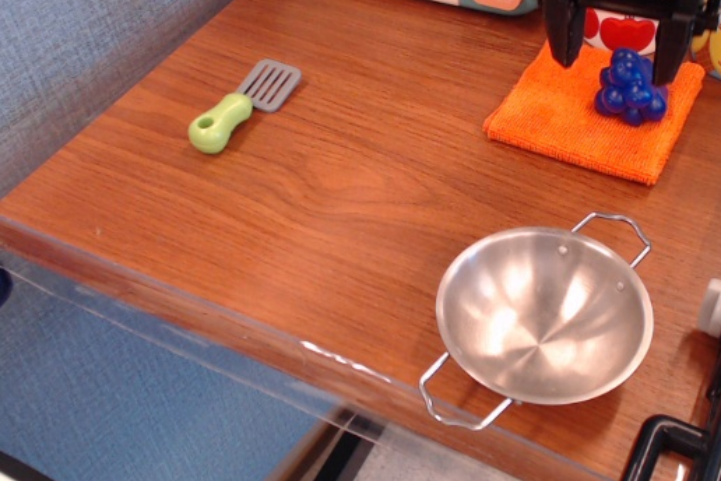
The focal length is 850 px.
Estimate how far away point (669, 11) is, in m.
0.43
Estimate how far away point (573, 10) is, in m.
0.46
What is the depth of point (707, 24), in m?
0.43
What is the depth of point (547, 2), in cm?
45.2
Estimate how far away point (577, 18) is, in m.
0.47
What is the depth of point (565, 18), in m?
0.46
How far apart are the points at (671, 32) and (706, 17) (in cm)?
1.8
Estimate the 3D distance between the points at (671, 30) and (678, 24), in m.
0.005
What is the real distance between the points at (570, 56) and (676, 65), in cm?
6.2
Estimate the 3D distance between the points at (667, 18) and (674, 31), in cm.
0.8
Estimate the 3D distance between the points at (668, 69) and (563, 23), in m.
0.06
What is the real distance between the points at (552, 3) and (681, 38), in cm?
6.9
